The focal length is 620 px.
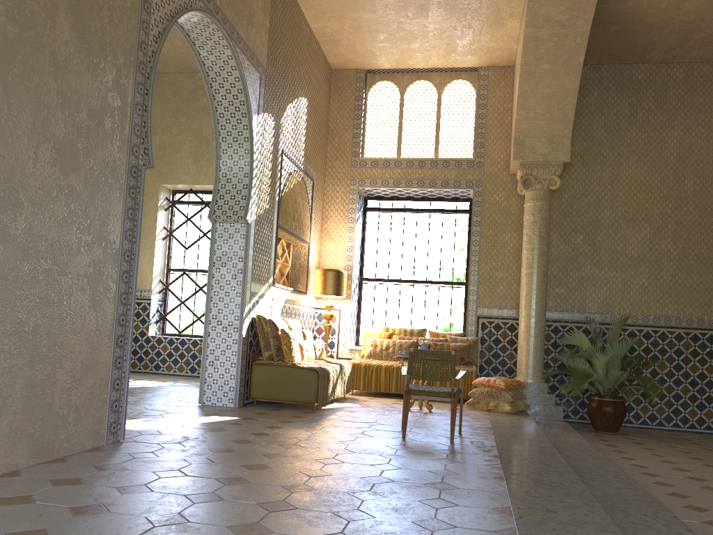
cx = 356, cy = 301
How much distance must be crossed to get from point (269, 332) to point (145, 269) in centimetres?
683

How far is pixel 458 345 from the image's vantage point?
1391cm

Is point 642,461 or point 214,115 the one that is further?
point 214,115

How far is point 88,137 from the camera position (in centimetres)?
606

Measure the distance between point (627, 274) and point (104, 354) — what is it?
11.6 meters

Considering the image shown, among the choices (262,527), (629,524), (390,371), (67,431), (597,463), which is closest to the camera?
(262,527)

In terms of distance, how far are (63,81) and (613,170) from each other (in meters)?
12.2

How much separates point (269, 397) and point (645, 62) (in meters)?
11.4

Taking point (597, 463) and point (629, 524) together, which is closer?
point (629, 524)

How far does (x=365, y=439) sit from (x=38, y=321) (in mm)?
4173

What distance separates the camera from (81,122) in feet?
19.5

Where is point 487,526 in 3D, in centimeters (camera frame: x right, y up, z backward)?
(97, -166, -455)

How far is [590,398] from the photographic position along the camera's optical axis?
14.0 m

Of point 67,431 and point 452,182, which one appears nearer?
point 67,431

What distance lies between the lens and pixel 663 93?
1410 centimetres

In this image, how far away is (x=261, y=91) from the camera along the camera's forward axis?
35.1 feet

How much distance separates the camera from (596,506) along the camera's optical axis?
535 centimetres

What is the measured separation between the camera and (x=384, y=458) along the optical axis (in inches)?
268

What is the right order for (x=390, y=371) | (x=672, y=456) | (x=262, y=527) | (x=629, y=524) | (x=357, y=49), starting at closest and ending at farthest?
(x=262, y=527) < (x=629, y=524) < (x=672, y=456) < (x=390, y=371) < (x=357, y=49)

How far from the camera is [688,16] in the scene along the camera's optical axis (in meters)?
12.1

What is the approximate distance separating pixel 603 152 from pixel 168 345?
11.6 m

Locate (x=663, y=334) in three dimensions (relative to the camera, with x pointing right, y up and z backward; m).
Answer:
(6.88, -0.72, -13.80)

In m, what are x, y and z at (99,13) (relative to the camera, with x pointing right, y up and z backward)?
(-2.56, 2.87, -6.14)
